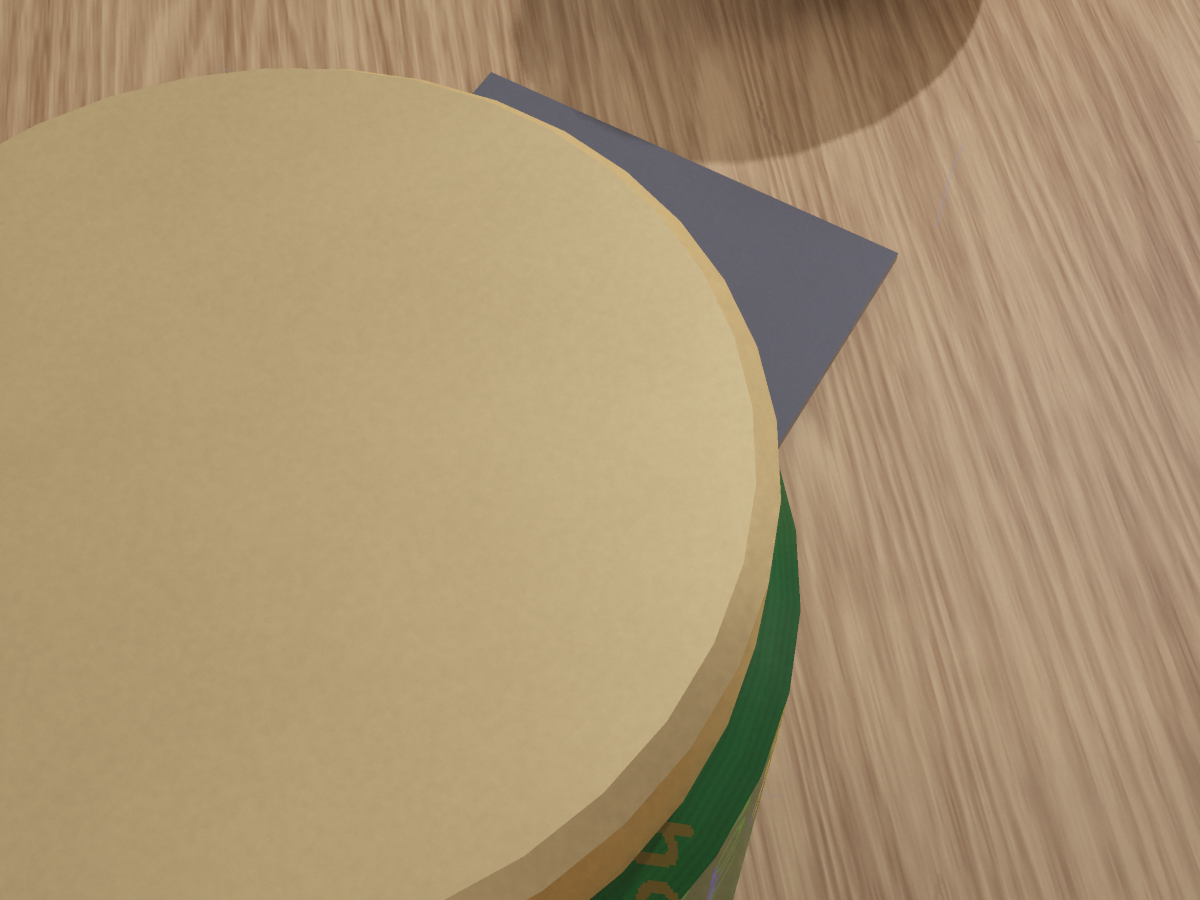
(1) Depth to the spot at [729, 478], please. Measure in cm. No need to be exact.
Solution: 11 centimeters
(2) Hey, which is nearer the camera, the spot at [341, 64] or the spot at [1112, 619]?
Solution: the spot at [1112, 619]
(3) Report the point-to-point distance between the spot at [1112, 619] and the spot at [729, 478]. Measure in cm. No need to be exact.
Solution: 15 centimeters
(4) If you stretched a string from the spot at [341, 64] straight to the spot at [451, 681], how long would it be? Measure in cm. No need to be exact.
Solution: 22 centimeters
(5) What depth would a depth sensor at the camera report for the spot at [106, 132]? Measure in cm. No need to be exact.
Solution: 13 centimeters
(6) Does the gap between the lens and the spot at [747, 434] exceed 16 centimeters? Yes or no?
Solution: no
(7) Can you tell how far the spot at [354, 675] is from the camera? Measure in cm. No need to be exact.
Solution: 11 centimeters
